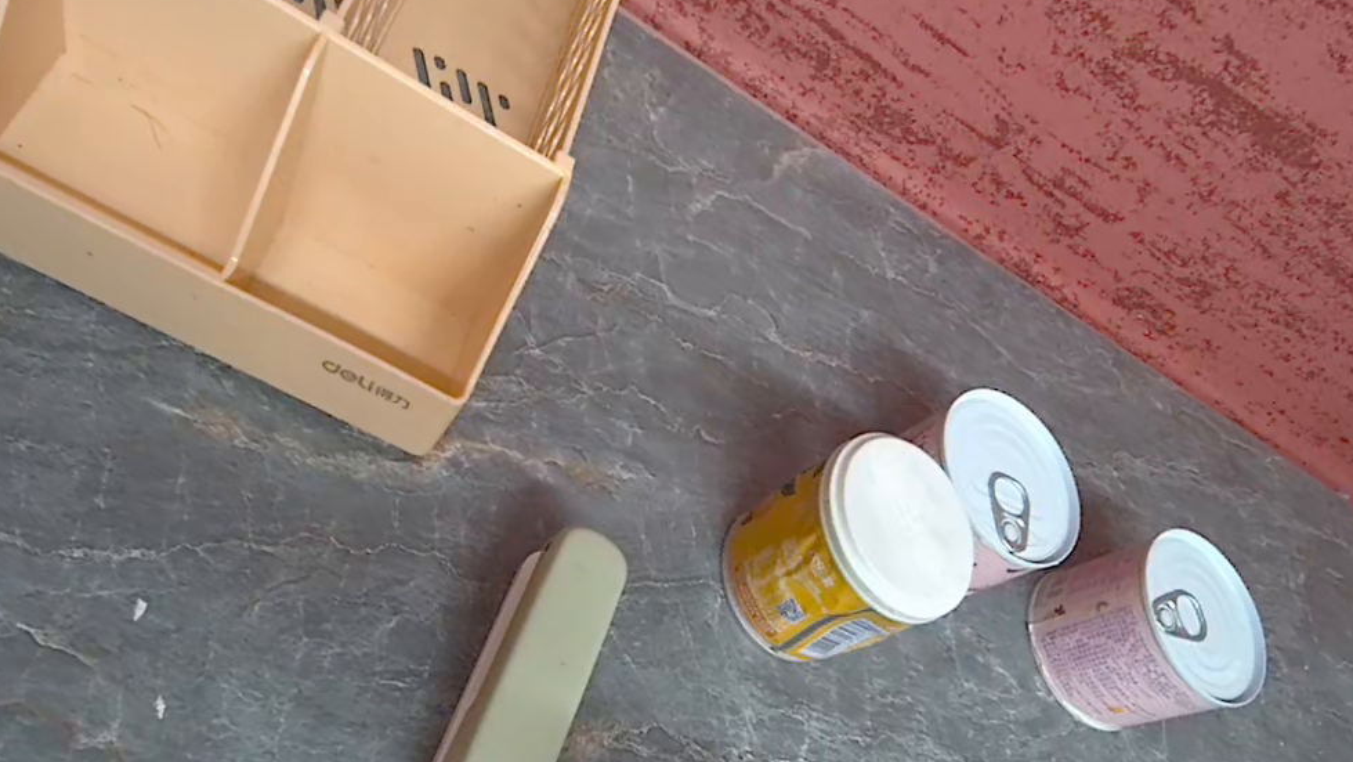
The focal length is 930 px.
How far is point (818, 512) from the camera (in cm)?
33.3
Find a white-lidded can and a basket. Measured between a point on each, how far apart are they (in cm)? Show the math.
White-lidded can: pixel (1145, 623), depth ≈ 40.0 cm
Basket: pixel (214, 58), depth ≈ 29.2 cm
Difference in the image plane ≈ 40.3 cm
Depth difference = 40.0 − 29.2 = 10.8 cm
Distance = √(difference in the image plane² + depth difference²) = √(40.3² + 10.8²) = 41.7 cm
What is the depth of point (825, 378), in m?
0.456
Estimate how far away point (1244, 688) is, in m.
0.411
